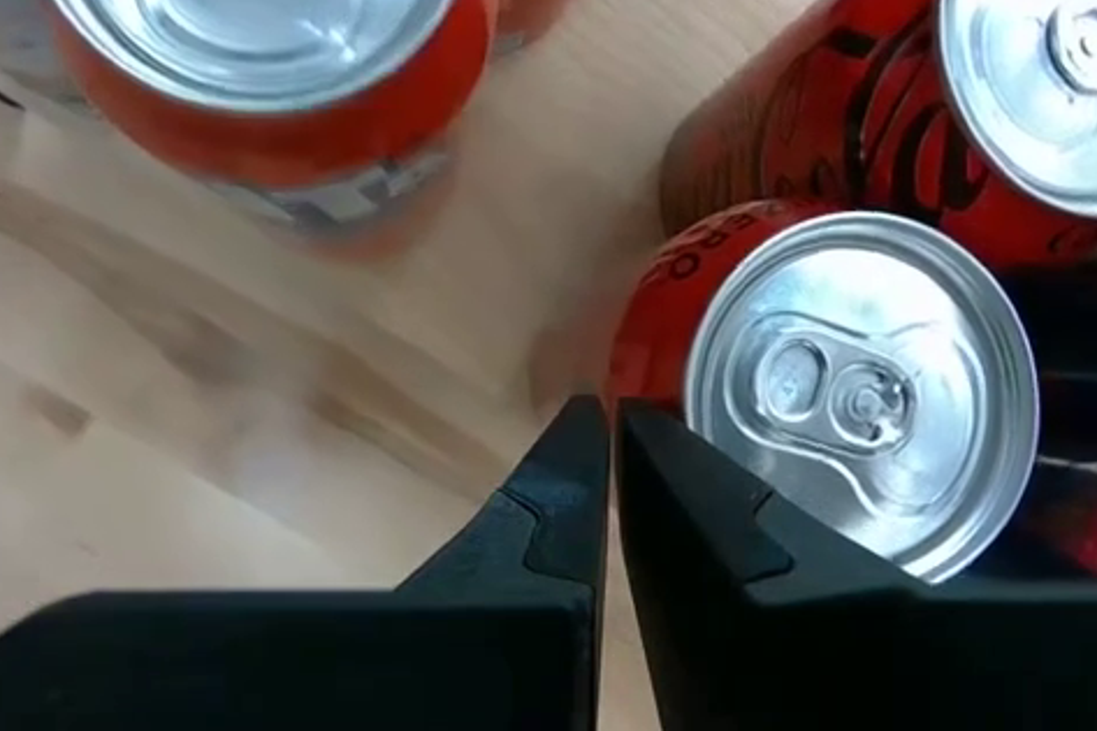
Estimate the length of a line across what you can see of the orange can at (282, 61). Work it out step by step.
Actual size ≈ 5.3 cm
Opposite edges: (70, 61), (485, 61)
Apparent size = 485 − 70 = 415 px
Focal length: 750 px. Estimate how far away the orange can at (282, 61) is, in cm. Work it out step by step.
Distance = focal length × actual size / apparent size = 750 × 5.3 / 415 = 9.6 cm
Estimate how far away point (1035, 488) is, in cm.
12.8
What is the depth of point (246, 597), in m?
0.035
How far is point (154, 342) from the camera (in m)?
0.243
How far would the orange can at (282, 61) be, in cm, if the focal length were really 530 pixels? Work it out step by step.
Distance = focal length × actual size / apparent size = 530 × 5.3 / 415 = 6.8 cm
